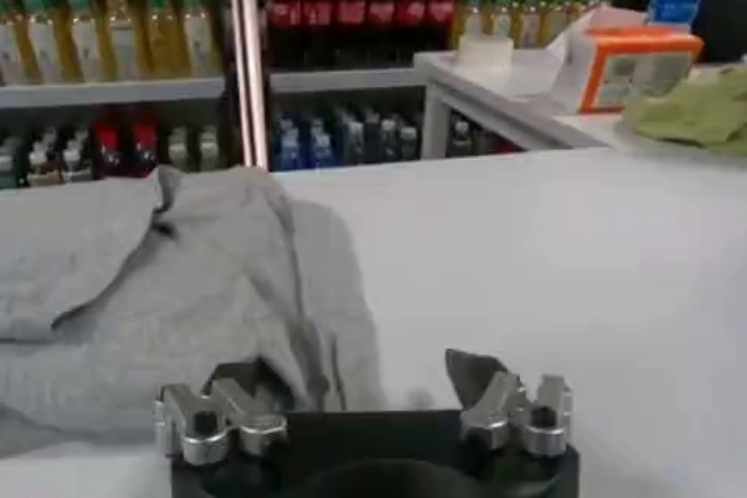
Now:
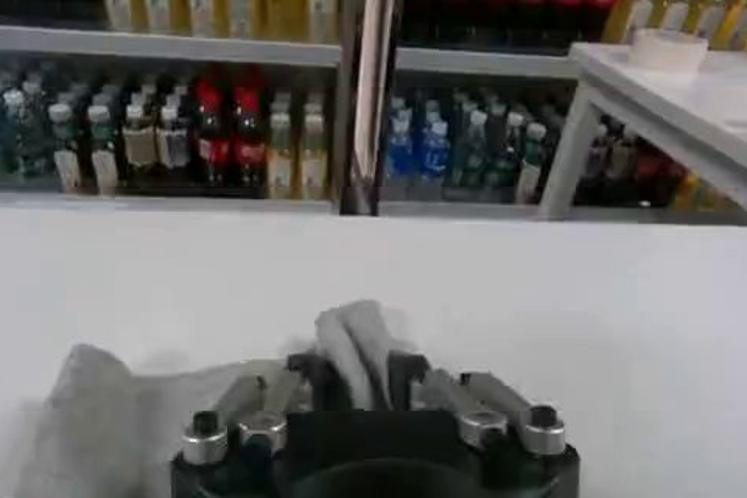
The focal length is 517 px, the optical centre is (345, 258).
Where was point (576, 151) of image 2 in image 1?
[438, 144]
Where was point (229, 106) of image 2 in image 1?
[129, 143]
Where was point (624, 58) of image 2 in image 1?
[452, 60]
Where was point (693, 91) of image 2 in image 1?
[505, 79]
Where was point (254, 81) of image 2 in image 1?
[149, 118]
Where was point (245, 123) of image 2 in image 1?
[145, 157]
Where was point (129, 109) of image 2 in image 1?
[32, 156]
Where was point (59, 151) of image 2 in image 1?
out of view
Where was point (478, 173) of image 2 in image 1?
hidden
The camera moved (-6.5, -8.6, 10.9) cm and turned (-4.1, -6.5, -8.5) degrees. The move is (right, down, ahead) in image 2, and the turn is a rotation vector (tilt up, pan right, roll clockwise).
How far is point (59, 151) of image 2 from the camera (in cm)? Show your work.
In image 1: out of view, so can't triangulate
Estimated depth ~ 100.2 cm
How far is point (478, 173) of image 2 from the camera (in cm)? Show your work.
In image 1: hidden, so can't triangulate
Estimated depth ~ 112.7 cm
